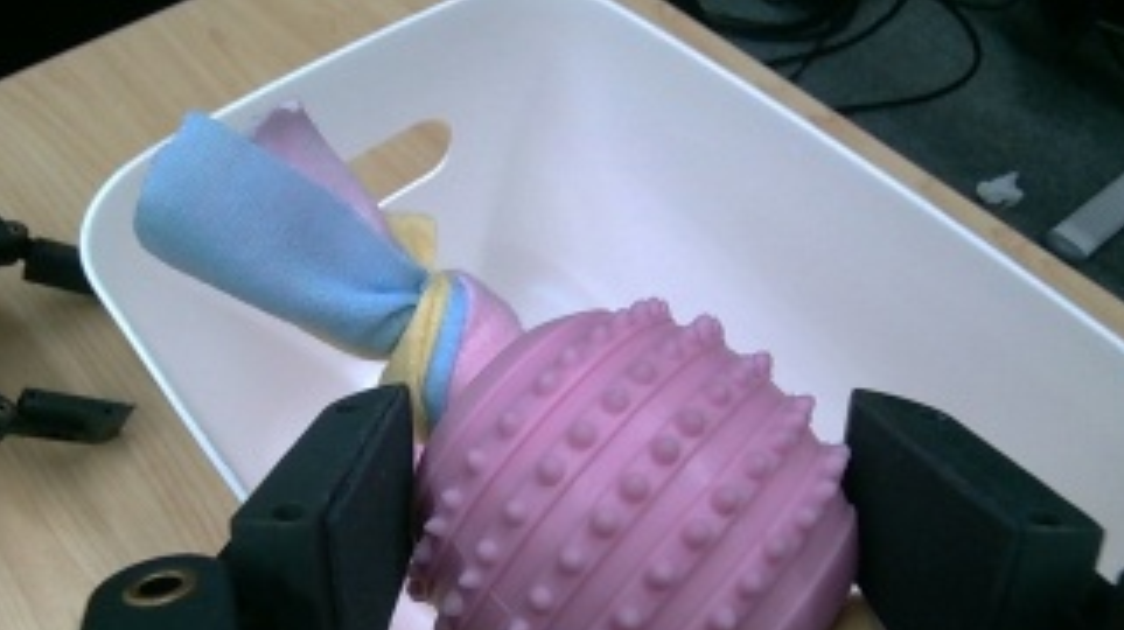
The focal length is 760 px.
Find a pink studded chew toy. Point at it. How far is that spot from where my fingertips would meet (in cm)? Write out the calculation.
Where the fingertips would meet: pixel (626, 460), depth ~ 11.2 cm
Pink studded chew toy: pixel (632, 572), depth ~ 8.2 cm
Forward = object depth - fingertip depth = 8.2 - 11.2 = -3.0 cm
Right of the fingertips ~ -0.2 cm
Down from the fingertips ~ 1.0 cm
Distance = sqrt(forward**2 + right**2 + down**2) = sqrt((-3.0)**2 + (-0.2)**2 + 1.0**2) = 3.2 cm
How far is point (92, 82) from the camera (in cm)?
43.8
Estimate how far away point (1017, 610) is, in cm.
6.9
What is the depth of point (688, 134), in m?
0.258
